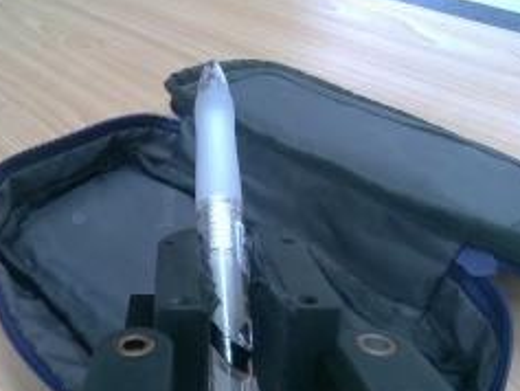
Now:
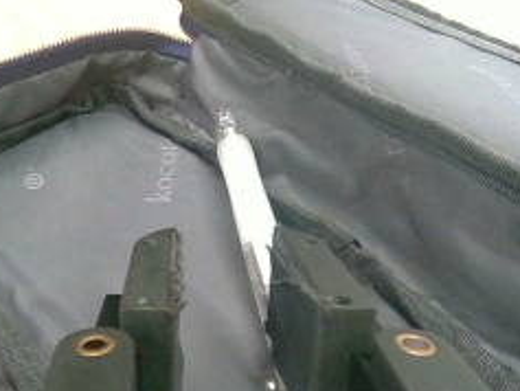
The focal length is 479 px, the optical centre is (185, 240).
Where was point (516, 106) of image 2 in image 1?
[390, 149]
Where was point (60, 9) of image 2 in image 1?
[79, 100]
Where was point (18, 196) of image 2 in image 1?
[69, 228]
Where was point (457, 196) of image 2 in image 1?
[353, 205]
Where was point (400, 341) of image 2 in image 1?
on the gripper
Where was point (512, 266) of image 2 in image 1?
[388, 244]
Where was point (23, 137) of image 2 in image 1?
[67, 189]
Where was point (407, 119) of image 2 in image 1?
[318, 161]
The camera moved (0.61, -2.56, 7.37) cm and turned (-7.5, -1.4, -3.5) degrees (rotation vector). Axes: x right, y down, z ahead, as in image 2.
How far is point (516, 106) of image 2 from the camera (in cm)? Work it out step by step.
Match in image 1: (390, 149)
Lens distortion: small
Corrected for the turn = (390, 149) rotated by (7.5, 1.4, 3.5) degrees = (418, 94)
Shift in x = 418 - 516 = -98 px
Pixels from centre = 418 - 185 = 233 px
Depth = (focal length · move right - pixels from centre · move ahead) / shift = (479 · 0.61 - 233 · 7.37) / (-98) = (292.19 - 1717.21) / (-98) = -1425.02 / (-98) = 14.5 cm
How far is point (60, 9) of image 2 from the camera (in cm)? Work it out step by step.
Match in image 1: (79, 100)
Lens distortion: small
Corrected for the turn = (79, 100) rotated by (7.5, 1.4, 3.5) degrees = (97, 23)
Shift in x = 97 - 60 = 37 px
Pixels from centre = 97 - 185 = -88 px
Depth = (focal length · move right - pixels from centre · move ahead) / shift = (479 · 0.61 - (-88) · 7.37) / 37 = (292.19 - (-648.56)) / 37 = 940.75 / 37 = 25.4 cm
